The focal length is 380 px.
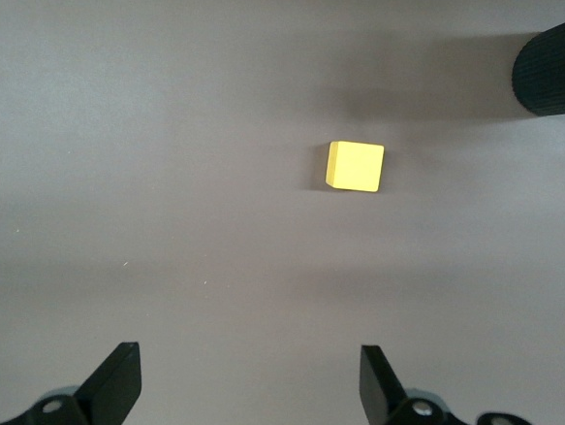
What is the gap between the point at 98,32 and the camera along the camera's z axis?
0.409m

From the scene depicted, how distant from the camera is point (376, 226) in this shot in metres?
0.465

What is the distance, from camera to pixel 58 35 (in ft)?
1.336

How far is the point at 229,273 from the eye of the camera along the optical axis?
18.27 inches

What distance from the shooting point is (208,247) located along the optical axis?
45.7cm

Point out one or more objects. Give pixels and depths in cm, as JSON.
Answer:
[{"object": "block", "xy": [355, 166], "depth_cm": 39.9}]

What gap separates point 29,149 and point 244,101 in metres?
0.254

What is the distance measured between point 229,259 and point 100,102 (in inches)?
9.20

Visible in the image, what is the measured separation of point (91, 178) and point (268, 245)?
0.734ft

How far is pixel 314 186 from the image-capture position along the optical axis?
0.452 meters

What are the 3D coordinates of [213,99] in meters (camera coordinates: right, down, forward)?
(-0.079, -0.129, 0.428)

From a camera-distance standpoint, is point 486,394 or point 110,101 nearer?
point 110,101

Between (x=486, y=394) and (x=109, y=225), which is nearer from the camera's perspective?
(x=109, y=225)

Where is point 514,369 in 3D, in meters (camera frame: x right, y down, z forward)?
(0.318, 0.215, 0.510)

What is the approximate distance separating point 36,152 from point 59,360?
0.263m

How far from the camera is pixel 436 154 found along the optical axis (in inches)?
17.87

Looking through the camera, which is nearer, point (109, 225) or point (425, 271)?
point (109, 225)

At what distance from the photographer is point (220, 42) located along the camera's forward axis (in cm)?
41.8
